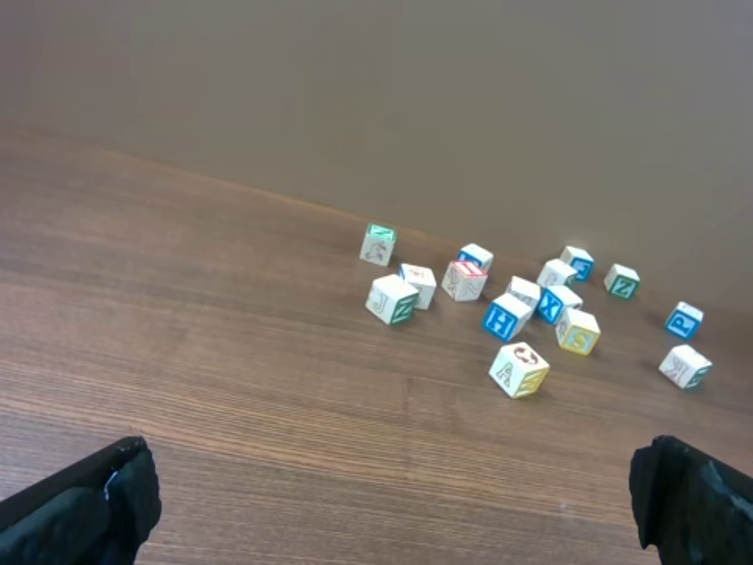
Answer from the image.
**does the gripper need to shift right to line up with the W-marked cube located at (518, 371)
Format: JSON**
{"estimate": true}

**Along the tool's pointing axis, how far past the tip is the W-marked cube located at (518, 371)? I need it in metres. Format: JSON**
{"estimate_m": 0.253}

